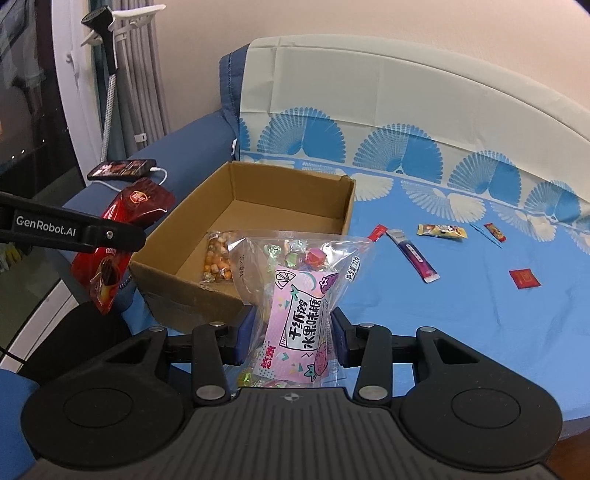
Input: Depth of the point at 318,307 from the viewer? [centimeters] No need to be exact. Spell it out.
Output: Thirteen centimetres
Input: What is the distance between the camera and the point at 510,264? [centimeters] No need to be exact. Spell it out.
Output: Fifty centimetres
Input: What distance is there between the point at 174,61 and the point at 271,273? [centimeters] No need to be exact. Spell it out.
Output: One hundred twenty centimetres
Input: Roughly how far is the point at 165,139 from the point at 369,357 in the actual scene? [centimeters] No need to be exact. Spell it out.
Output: Seventy-five centimetres
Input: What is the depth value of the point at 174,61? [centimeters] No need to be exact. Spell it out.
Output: Eighty-nine centimetres
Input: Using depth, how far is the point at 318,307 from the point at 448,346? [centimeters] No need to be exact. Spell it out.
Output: Six centimetres
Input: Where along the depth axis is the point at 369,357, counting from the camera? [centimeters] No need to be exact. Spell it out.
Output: Seven centimetres
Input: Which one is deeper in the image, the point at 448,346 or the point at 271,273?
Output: The point at 271,273
